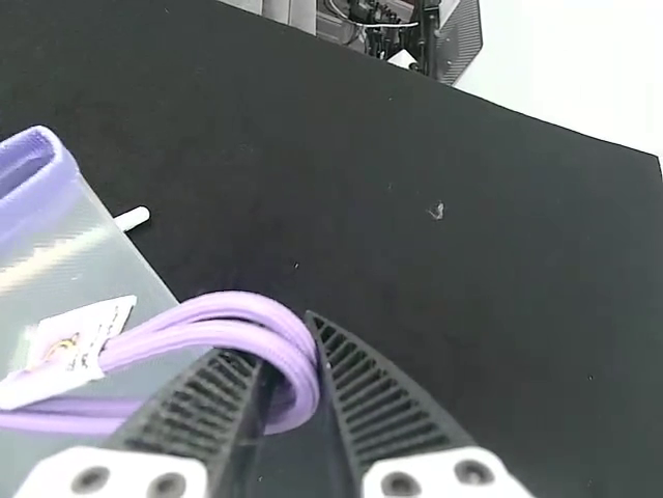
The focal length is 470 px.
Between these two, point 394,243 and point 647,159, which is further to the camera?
point 647,159

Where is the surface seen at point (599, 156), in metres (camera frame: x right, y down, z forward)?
(0.319, -0.103, 0.548)

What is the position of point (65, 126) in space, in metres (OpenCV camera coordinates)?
(-0.208, -0.094, 0.376)

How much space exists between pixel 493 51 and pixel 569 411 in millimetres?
901

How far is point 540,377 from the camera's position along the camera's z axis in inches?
15.73

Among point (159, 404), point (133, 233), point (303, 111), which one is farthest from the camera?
point (303, 111)

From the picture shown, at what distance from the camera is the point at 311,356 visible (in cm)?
12.6

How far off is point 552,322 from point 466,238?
0.108 metres

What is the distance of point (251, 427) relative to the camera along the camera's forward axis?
106mm

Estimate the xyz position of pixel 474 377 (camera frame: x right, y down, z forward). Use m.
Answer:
(0.121, 0.108, 0.382)

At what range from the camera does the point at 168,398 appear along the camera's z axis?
102 millimetres

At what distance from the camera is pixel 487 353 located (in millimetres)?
394

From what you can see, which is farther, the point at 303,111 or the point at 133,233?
the point at 303,111

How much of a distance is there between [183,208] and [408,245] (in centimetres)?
19.5

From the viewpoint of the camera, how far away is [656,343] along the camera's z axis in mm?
453

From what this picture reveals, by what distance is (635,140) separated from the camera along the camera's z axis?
2.070 ft

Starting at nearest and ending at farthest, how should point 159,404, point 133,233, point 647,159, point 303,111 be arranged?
1. point 159,404
2. point 133,233
3. point 303,111
4. point 647,159

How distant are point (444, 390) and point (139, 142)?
31.8 centimetres

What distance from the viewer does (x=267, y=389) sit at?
0.397ft

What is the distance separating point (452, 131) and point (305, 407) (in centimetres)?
42.9

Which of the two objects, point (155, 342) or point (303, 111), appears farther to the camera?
point (303, 111)

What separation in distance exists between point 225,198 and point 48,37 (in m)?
0.212

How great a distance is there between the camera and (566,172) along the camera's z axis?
519 mm
